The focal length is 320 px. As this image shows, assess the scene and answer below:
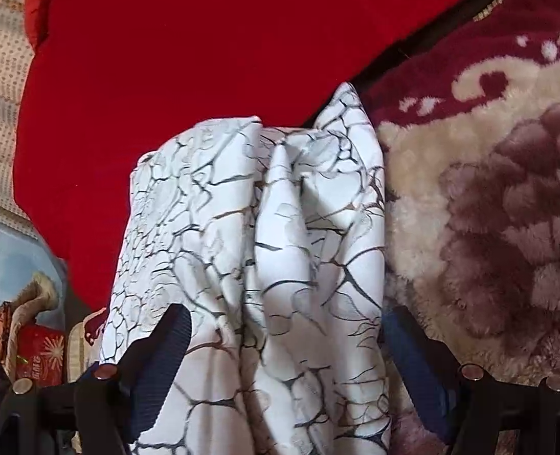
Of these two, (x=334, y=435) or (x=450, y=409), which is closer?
(x=450, y=409)

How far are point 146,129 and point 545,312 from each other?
1.596 feet

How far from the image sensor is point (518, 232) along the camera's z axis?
0.122m

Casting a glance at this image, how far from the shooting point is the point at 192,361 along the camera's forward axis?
14.2 cm

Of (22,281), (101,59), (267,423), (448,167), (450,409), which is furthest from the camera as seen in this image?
(22,281)

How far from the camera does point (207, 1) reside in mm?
282

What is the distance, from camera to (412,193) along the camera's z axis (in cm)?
18.6

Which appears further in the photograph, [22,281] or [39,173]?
[22,281]

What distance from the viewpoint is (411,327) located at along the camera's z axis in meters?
0.096

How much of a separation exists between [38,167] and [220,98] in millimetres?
639

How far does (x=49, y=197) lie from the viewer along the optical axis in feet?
2.214

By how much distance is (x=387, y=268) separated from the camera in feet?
0.597

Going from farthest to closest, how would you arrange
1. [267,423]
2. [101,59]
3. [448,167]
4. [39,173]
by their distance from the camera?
[39,173] → [101,59] → [448,167] → [267,423]

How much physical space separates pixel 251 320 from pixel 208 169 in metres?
0.103

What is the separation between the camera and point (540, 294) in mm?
102

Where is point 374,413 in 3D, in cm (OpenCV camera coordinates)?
(4.3, 8.6, 12.3)

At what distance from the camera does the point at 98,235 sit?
2.043 ft

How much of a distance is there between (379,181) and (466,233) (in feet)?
0.216

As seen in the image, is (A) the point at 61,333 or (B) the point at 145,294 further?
(A) the point at 61,333

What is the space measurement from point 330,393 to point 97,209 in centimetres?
61.9

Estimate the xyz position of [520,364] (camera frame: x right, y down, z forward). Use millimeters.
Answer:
(104, 60, 97)

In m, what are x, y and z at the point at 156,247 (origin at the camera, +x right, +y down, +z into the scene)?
(-0.096, 0.016, 0.230)

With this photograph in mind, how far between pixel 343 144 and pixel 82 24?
1.596 feet
